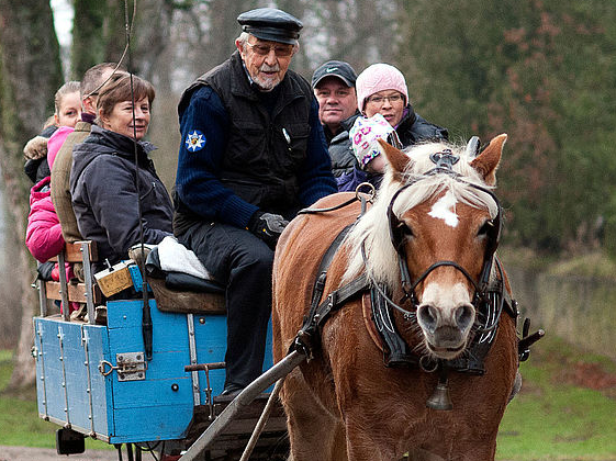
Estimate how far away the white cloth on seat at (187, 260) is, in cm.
1341.4
